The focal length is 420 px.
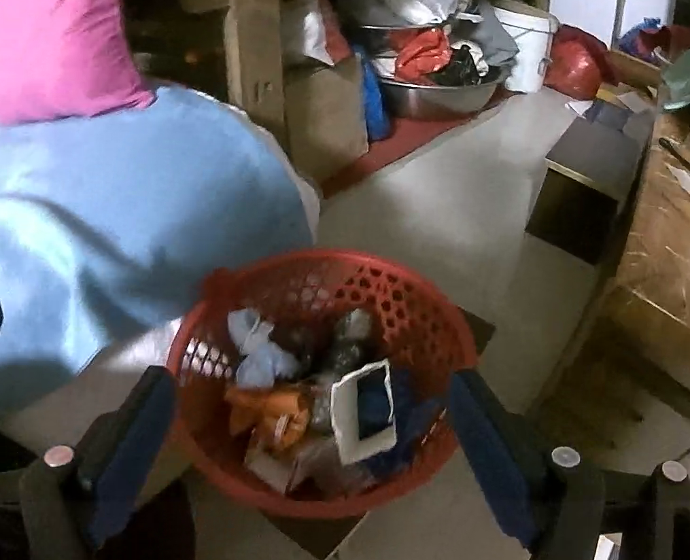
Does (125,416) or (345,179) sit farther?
(345,179)

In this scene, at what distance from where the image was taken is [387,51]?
3.878ft

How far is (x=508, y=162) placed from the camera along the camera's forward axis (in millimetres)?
1150

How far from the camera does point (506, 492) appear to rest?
0.075 meters

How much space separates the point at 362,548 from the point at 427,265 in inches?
22.27

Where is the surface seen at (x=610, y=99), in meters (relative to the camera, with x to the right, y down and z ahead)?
(1.131, -0.726, 1.374)

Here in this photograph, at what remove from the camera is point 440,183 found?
1068mm

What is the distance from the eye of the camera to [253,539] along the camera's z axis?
0.491 meters

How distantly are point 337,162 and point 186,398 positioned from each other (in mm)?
877

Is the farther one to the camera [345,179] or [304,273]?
[345,179]

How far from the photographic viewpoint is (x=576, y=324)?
744 mm

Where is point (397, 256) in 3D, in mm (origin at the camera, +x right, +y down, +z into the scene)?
(111, -49, 884)

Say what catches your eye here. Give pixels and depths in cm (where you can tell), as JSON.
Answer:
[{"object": "brown marbled tabletop", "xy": [674, 268]}, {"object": "metal basin", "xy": [437, 94], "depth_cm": 119.1}]

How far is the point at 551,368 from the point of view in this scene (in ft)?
2.244

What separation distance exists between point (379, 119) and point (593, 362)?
38.35 inches

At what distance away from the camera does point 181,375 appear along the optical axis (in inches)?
11.80

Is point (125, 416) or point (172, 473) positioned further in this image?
point (172, 473)

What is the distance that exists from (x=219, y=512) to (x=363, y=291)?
0.396 metres
